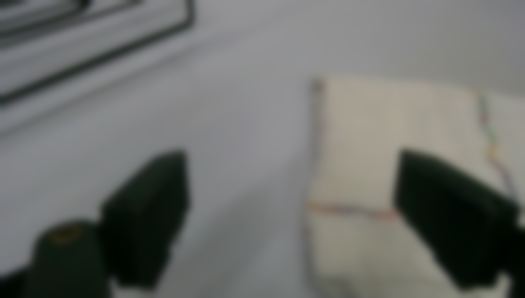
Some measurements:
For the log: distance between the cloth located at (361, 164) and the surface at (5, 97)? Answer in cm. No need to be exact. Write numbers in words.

Twenty-two centimetres

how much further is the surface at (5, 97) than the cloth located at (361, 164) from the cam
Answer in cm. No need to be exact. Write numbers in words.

Two centimetres

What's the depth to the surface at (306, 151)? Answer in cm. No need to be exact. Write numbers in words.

Seventeen centimetres

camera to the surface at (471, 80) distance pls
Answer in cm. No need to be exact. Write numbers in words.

Twenty-one centimetres

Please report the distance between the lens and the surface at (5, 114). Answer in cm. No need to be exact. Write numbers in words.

Sixteen centimetres

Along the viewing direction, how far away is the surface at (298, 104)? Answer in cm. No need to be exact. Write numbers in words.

Nineteen centimetres

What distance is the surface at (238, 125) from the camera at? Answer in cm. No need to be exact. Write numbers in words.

Seventeen centimetres

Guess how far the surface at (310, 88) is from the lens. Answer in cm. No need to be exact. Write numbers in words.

Nineteen centimetres

